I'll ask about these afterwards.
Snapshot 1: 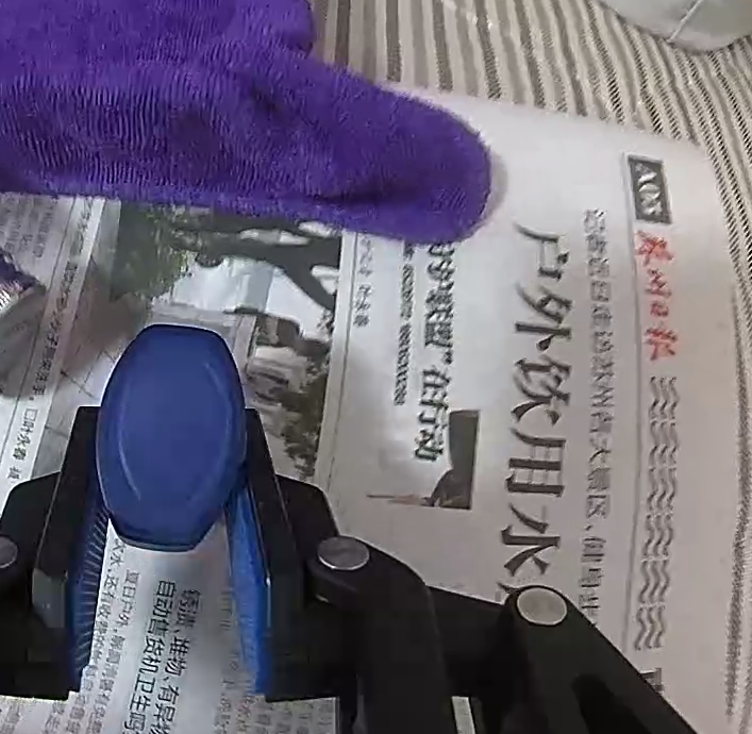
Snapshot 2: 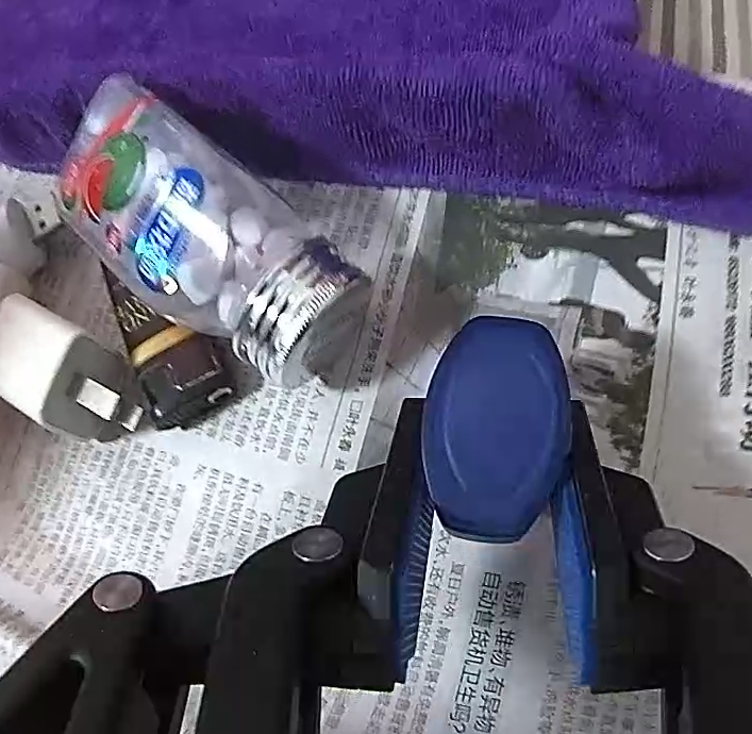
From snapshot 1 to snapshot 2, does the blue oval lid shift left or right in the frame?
right

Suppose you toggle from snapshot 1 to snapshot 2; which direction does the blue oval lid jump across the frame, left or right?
right

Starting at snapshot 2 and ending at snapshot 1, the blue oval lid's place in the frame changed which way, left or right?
left

